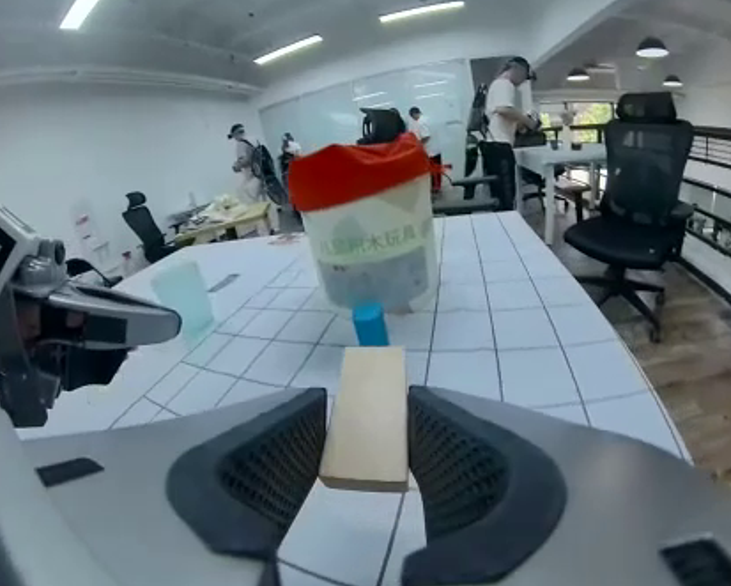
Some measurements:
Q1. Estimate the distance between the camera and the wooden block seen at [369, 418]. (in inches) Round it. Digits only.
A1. 4

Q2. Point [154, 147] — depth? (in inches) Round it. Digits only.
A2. 115

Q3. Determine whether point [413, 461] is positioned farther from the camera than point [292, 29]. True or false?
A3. False

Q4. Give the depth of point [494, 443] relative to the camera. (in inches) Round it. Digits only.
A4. 3

